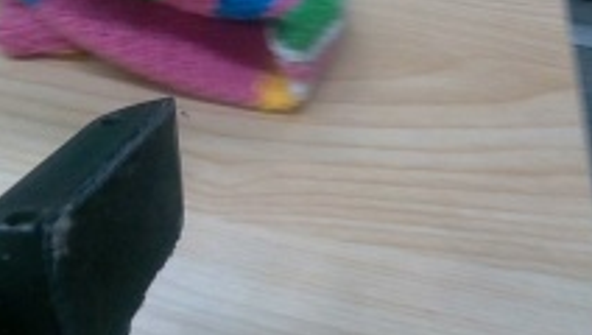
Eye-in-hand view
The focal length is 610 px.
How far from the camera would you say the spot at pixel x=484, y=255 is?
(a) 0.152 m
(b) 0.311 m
(a) 0.152 m
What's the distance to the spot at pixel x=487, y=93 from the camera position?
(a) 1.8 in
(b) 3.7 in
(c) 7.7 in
(c) 7.7 in
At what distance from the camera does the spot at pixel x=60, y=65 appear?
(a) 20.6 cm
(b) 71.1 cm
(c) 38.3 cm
(a) 20.6 cm
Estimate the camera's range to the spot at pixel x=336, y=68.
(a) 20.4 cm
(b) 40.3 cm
(a) 20.4 cm
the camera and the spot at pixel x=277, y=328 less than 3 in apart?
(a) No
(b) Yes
(a) No
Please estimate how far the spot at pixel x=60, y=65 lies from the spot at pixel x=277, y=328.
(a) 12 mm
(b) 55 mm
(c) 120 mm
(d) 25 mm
(c) 120 mm
